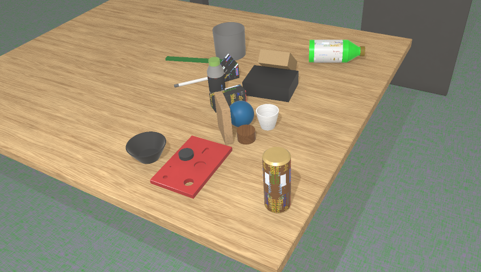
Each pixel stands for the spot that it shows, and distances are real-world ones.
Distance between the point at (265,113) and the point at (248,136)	9.8 centimeters
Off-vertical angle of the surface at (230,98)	0°
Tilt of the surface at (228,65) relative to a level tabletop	42°
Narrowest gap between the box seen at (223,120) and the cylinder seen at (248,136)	1.2 centimeters
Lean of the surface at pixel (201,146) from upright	89°
